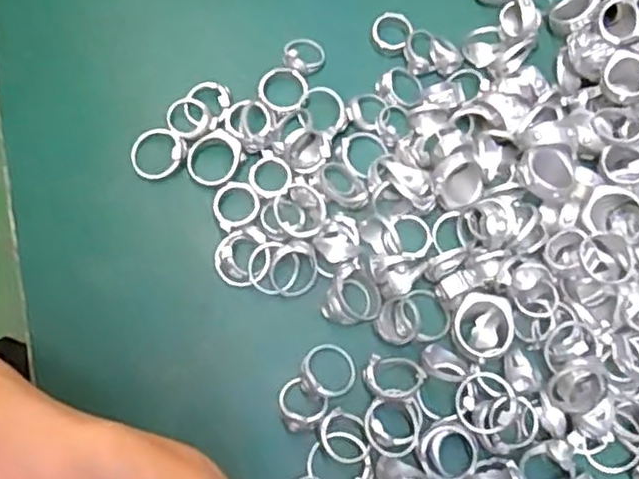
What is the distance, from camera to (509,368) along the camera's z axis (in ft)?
1.005

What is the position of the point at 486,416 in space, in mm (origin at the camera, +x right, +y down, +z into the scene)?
(70, 74, 306)

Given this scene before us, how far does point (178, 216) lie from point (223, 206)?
21mm

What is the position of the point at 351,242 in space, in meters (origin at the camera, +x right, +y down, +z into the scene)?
(0.015, 0.001, 0.331)

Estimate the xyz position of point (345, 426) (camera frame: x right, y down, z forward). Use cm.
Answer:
(1.1, 7.7, 30.6)

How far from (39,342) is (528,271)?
8.50 inches

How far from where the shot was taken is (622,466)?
0.307 meters

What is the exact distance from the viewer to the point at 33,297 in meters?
0.324

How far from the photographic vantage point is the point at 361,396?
31.3 cm

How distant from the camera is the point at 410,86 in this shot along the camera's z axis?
363 mm

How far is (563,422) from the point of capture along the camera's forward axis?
310 mm

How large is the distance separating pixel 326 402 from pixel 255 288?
0.059 meters

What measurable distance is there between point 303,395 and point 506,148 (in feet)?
0.507

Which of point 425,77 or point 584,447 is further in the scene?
point 425,77

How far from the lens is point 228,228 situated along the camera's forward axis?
32.8 cm

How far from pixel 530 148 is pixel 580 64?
2.66 inches

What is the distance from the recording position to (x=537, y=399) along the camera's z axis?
1.022 feet

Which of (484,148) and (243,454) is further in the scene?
(484,148)

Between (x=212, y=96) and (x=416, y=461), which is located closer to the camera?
(x=416, y=461)

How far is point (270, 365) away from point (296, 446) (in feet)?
0.115

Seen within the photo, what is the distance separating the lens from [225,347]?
0.321 meters
